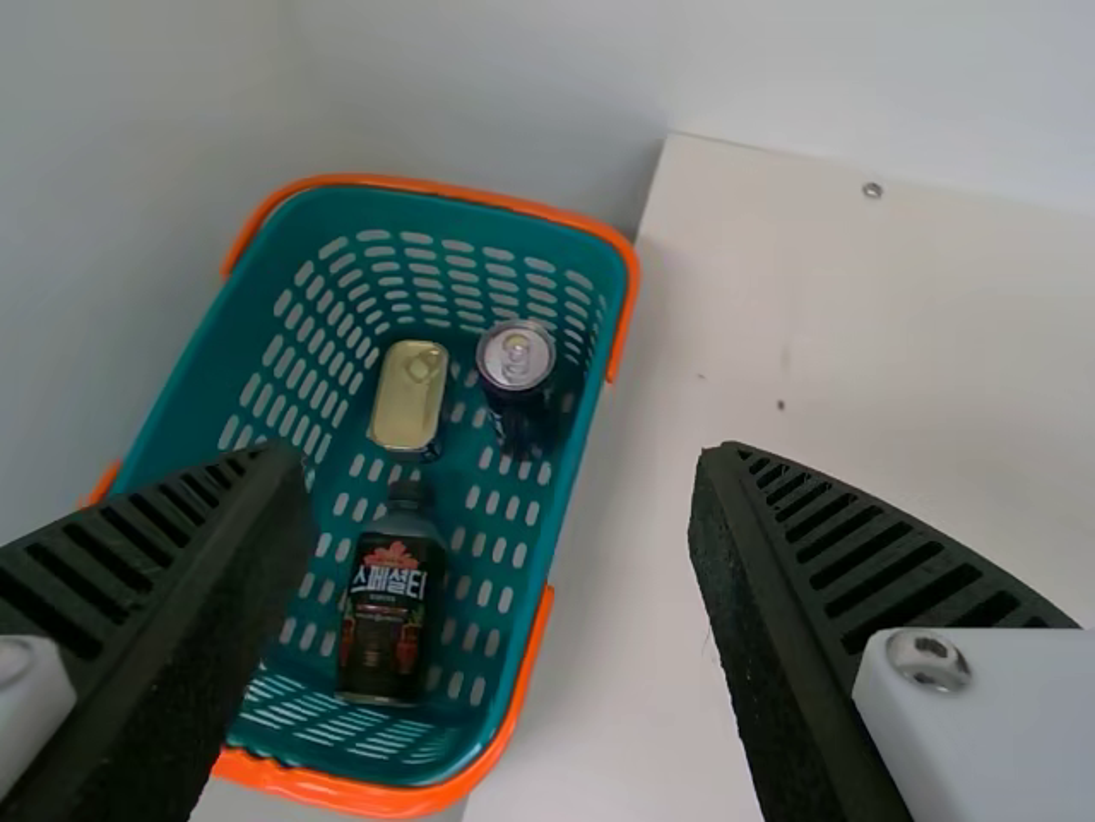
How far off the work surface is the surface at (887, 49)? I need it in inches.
4.1in.
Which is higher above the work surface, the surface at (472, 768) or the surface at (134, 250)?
The surface at (472, 768).
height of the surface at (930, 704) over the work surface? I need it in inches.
14.1in.
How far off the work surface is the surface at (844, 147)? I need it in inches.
0.7in.
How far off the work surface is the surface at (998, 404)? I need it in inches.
0.0in.
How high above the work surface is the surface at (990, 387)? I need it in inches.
0.0in.
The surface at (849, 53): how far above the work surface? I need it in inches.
3.8in.
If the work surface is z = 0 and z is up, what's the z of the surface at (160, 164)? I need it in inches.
1.7in.
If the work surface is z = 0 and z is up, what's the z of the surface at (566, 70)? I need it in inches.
1.7in.
